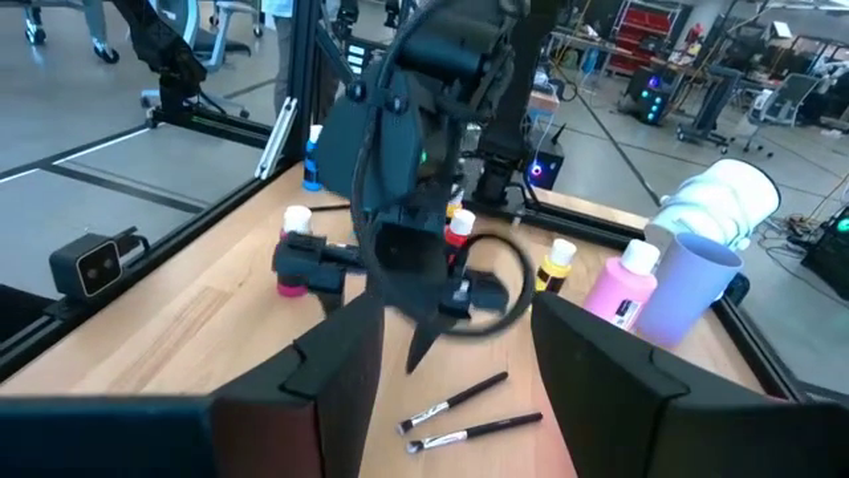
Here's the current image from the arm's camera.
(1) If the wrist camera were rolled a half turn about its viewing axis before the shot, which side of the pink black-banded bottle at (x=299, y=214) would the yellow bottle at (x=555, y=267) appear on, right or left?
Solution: left
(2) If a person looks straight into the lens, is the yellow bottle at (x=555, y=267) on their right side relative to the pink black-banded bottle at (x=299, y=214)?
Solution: no
